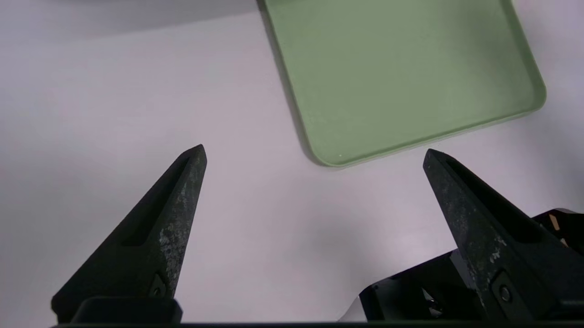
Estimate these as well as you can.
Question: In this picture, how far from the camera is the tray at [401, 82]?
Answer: Somewhere near 40.0 cm.

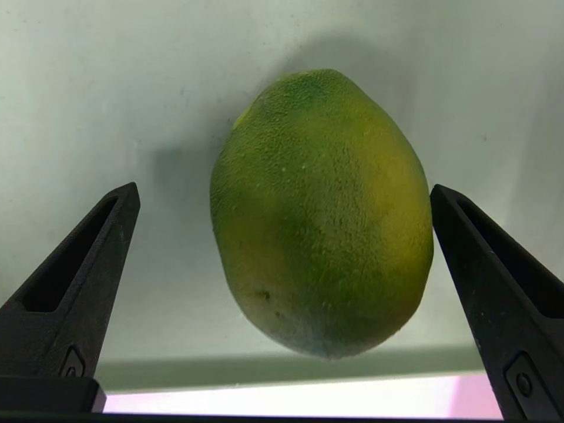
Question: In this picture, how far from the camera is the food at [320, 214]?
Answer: Somewhere near 8.7 cm.

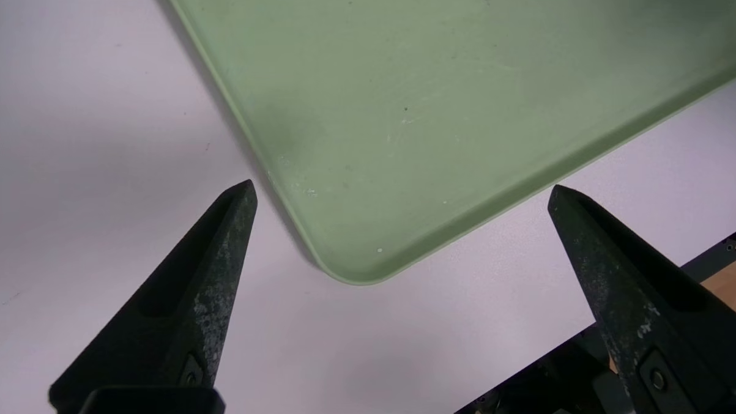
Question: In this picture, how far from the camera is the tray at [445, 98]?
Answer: Somewhere near 24.1 cm.

